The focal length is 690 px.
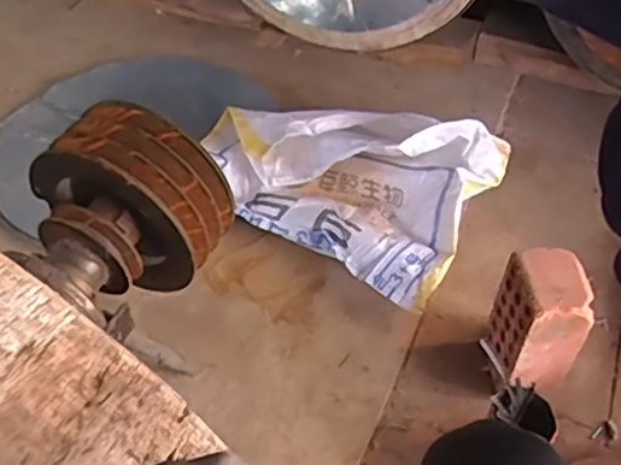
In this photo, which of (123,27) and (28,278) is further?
(123,27)

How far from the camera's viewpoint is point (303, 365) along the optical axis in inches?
40.10

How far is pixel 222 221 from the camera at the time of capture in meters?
0.713

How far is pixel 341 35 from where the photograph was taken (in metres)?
1.288

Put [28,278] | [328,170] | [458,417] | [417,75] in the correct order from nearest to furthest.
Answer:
1. [28,278]
2. [458,417]
3. [328,170]
4. [417,75]

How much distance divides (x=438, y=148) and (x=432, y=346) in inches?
12.61

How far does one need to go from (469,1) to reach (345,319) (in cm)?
58.7

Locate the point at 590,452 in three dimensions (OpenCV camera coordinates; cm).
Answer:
(38.7, 30.4, 94.3)

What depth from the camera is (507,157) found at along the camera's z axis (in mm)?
1141

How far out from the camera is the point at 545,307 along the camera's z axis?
0.831 m

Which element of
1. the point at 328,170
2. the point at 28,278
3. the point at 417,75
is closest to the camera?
the point at 28,278

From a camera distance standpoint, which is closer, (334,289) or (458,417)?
(458,417)

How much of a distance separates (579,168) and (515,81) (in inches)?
9.50

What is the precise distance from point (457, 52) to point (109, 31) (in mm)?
760

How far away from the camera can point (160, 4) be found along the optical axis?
5.021ft

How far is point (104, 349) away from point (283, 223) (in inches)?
30.25

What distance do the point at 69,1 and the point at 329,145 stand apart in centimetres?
78.9

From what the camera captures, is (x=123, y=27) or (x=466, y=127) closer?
(x=466, y=127)

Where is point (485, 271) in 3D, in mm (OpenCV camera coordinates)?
(286, 64, 1119)

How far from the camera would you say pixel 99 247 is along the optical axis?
64.8cm

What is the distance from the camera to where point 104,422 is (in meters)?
0.349

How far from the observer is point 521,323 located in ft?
2.884

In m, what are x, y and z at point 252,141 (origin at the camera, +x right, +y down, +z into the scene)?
(-0.100, -0.157, 1.184)
